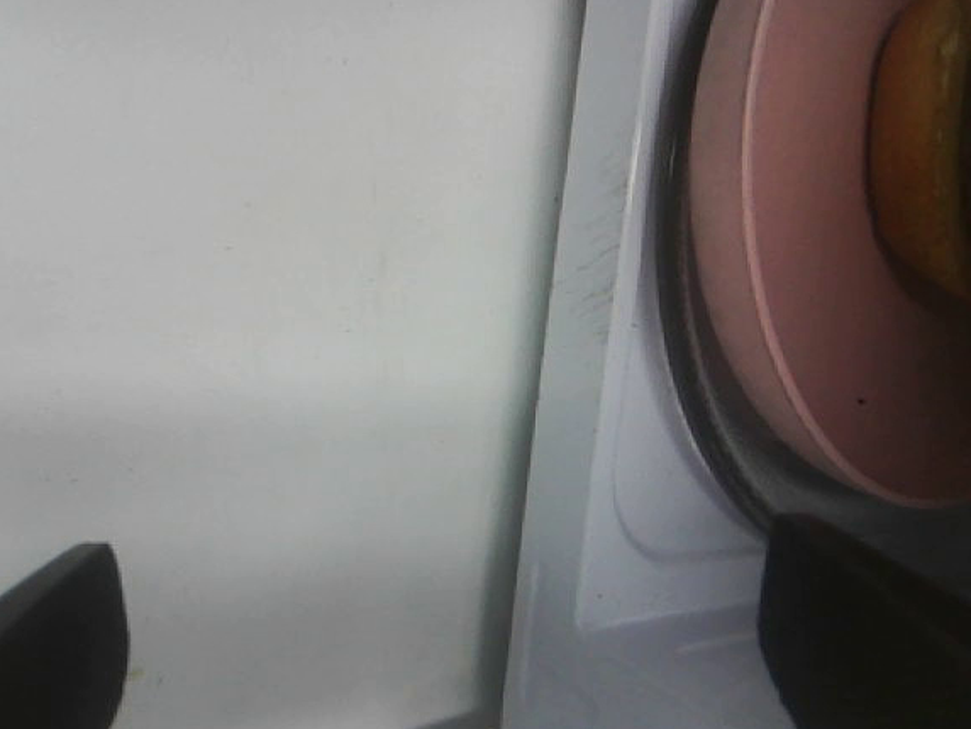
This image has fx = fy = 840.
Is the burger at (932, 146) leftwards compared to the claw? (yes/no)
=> No.
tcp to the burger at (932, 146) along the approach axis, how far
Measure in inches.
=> Around 5.9 inches forward.
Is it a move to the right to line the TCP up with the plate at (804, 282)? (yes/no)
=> Yes.
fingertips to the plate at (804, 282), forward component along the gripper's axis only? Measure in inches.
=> About 6.0 inches along the axis.
